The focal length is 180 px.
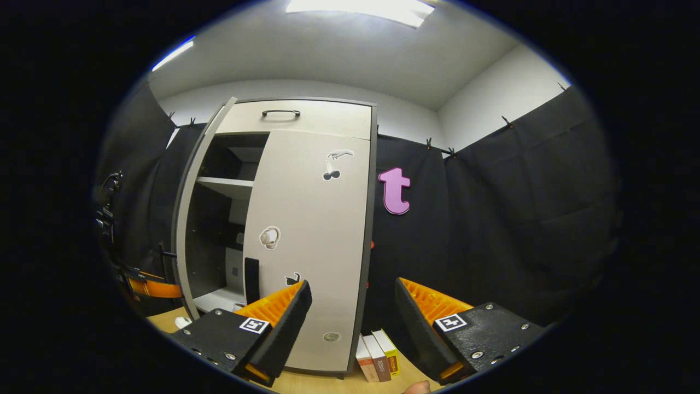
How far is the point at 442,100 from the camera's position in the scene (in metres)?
1.588

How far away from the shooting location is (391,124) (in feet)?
5.274

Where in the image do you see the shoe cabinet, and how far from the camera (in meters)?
[284,230], 0.319 meters

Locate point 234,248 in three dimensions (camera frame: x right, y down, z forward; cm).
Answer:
(-48.9, 22.6, 58.3)

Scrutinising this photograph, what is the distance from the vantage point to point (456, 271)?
0.715 meters

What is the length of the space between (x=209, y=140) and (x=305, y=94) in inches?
73.35

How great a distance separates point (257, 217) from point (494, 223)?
0.910 meters

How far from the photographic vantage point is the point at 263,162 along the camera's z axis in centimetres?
33.8

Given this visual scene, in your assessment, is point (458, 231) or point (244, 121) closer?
point (244, 121)

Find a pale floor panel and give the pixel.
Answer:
(221, 300)

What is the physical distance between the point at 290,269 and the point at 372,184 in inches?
10.70

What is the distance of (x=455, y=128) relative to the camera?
139.5 centimetres

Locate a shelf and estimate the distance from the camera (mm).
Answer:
(224,187), 443 mm

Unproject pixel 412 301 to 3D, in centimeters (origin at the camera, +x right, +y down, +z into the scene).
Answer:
(4.3, 8.0, 9.8)

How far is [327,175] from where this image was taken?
365 millimetres

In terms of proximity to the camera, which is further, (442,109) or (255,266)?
(442,109)

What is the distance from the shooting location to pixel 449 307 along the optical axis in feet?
0.255

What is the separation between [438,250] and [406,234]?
220 millimetres

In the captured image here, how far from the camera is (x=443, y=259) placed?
77.7cm

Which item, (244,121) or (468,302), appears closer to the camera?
(244,121)
